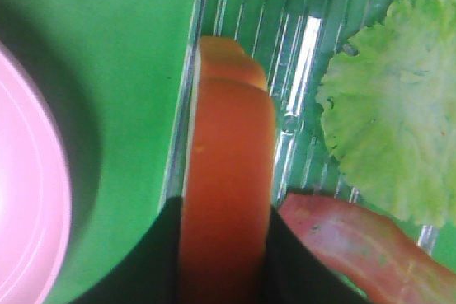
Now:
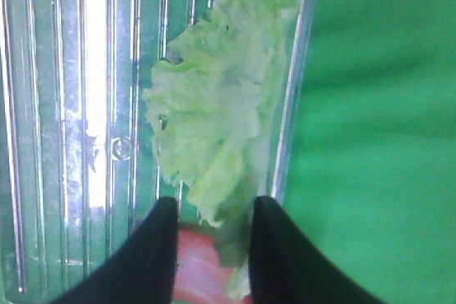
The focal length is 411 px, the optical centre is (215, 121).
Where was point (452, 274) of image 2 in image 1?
out of view
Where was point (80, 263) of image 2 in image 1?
hidden
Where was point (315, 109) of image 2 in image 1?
hidden
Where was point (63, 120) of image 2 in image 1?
hidden
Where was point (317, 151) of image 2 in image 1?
hidden
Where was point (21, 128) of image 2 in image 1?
hidden
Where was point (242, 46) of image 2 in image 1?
[400, 47]
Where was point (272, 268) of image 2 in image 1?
on the gripper
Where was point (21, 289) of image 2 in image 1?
hidden
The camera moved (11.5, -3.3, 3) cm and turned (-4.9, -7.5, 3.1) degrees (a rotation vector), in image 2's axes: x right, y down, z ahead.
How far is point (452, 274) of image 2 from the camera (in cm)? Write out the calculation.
In image 1: out of view, so can't triangulate
Estimated depth ≈ 21.4 cm
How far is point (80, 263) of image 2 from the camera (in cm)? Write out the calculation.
In image 1: hidden, so can't triangulate
Estimated depth ≈ 21.1 cm
